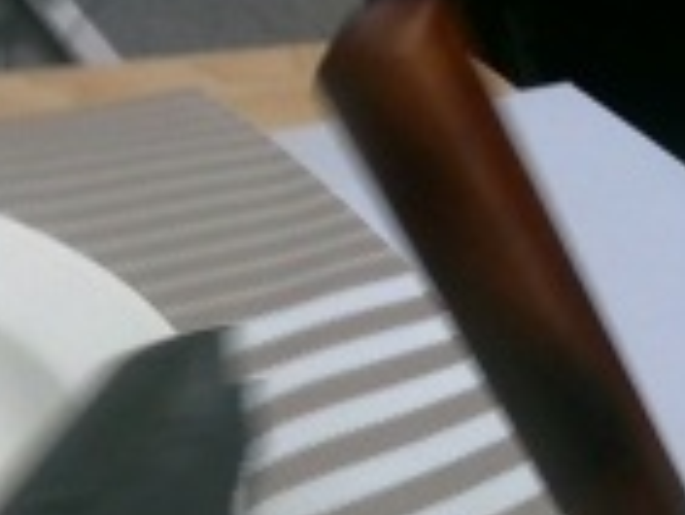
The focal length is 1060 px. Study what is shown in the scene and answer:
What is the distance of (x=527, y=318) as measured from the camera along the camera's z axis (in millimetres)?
89

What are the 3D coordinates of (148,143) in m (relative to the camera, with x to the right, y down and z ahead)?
(-0.074, -0.043, 0.427)

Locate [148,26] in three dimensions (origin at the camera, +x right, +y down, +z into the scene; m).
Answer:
(-0.319, -0.381, 1.869)

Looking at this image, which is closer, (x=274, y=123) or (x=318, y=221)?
(x=318, y=221)

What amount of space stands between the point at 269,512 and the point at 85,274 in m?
0.081

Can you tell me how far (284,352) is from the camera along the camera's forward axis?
33.8 cm

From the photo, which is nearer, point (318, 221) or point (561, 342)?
point (561, 342)

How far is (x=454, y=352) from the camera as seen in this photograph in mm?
356

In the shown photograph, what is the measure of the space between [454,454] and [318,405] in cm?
4.4

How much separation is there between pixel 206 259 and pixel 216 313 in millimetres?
29

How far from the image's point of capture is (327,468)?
0.300 m

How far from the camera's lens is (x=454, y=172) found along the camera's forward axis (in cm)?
8.6

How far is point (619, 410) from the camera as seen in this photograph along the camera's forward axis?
0.307 ft

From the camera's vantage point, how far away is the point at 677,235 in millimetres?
454

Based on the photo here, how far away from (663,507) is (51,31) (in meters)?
1.805

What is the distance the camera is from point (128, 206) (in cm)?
38.5

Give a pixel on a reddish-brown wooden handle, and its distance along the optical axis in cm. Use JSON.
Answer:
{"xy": [517, 342], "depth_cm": 9.0}
